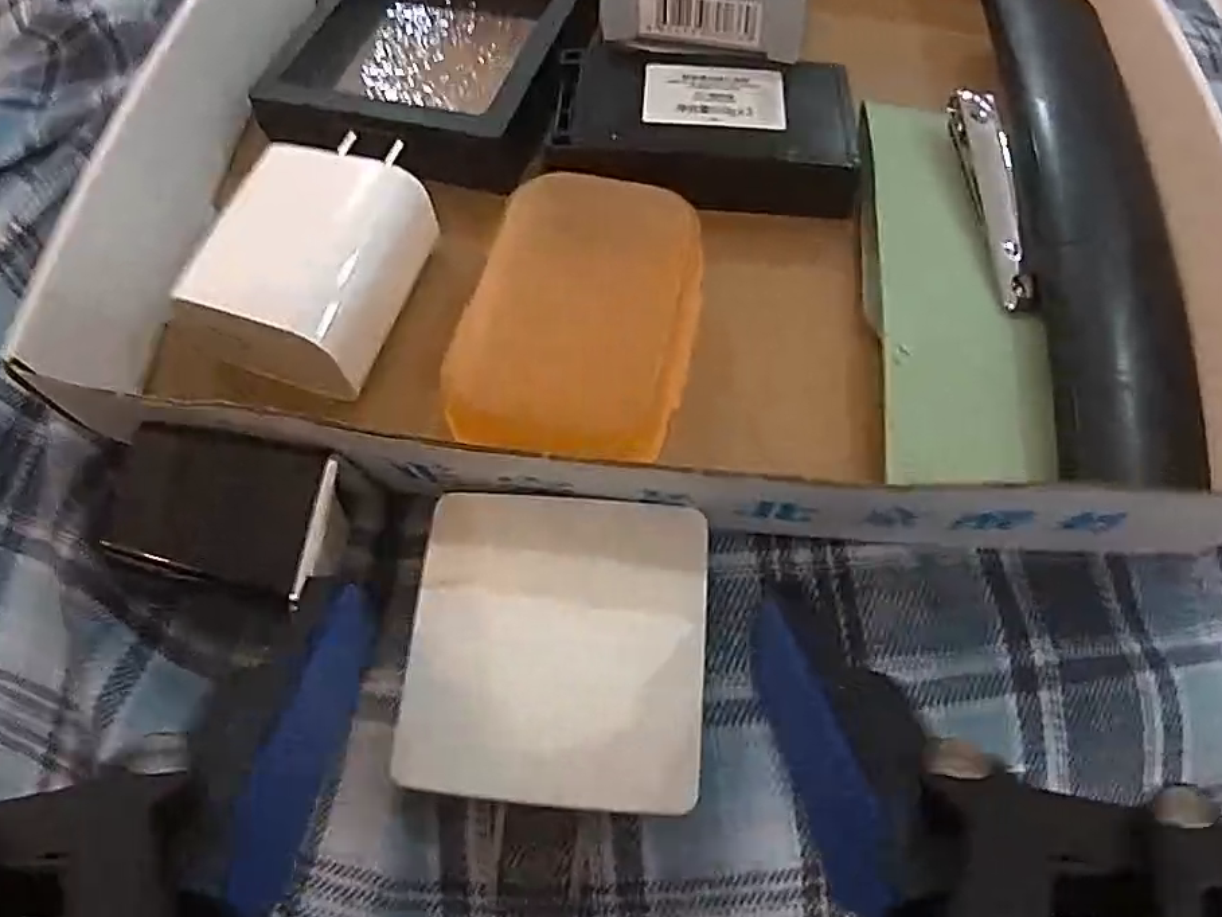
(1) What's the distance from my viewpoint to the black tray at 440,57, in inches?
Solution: 7.5
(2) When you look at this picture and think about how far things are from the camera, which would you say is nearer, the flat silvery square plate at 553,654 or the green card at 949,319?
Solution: flat silvery square plate
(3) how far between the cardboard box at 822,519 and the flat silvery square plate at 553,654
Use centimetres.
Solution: 4.7
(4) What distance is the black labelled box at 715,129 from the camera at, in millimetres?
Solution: 166
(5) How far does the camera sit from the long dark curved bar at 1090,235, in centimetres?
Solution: 14.3
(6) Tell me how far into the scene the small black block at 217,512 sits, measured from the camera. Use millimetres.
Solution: 124
